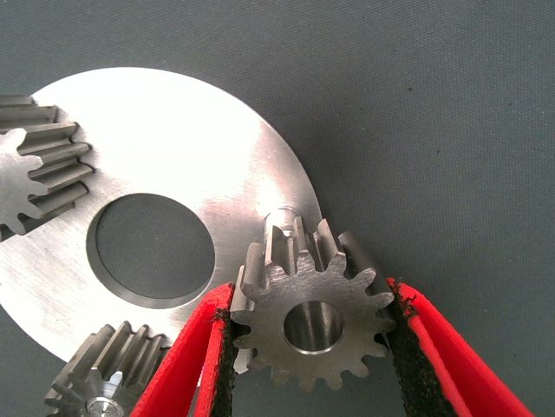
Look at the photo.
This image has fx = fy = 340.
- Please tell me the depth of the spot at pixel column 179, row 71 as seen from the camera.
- 11.5 cm.
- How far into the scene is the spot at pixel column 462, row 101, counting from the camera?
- 12.0 cm.
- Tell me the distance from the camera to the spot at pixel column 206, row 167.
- 11.9 cm.
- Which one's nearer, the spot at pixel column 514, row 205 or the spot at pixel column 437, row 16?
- The spot at pixel column 437, row 16.
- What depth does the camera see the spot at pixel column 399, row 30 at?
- 11.3 cm.
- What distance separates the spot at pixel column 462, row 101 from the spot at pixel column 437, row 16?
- 3.0 cm.
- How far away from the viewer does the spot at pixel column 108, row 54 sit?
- 11.3 cm.
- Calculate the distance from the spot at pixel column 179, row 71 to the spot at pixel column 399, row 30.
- 7.6 cm.
